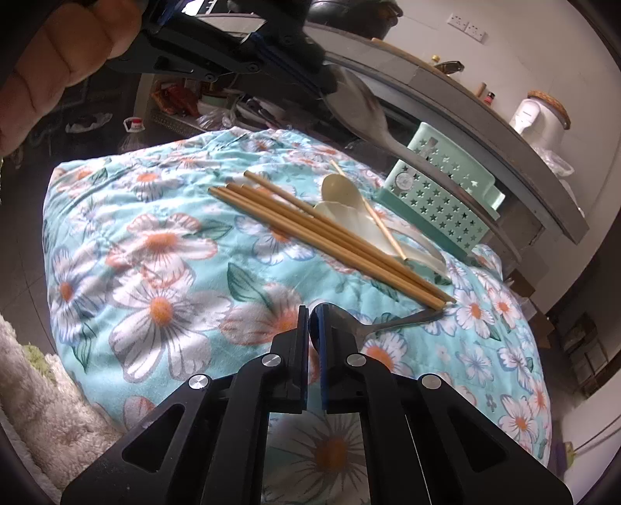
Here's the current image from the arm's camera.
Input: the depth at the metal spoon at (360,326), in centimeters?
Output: 15.2cm
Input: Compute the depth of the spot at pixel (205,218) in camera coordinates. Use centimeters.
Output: 16.1cm
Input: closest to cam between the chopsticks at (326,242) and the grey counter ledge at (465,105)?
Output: the chopsticks
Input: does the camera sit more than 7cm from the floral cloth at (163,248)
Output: yep
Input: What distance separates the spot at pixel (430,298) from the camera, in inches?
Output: 8.0in
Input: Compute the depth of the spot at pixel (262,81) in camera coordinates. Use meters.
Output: 0.916m
